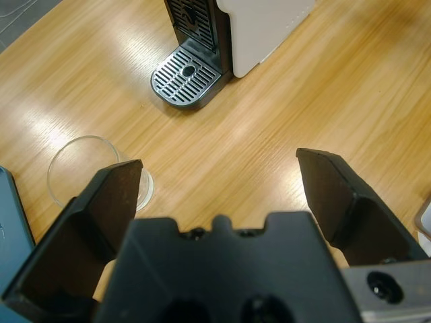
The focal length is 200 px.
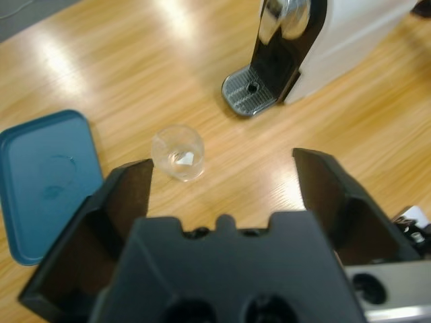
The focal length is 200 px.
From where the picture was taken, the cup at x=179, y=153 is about 351 mm away.
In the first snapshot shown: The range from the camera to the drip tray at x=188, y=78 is 270 mm.
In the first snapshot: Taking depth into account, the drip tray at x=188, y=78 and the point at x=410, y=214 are 314 mm apart.
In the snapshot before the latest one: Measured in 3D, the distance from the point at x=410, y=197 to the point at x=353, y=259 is 220 mm.
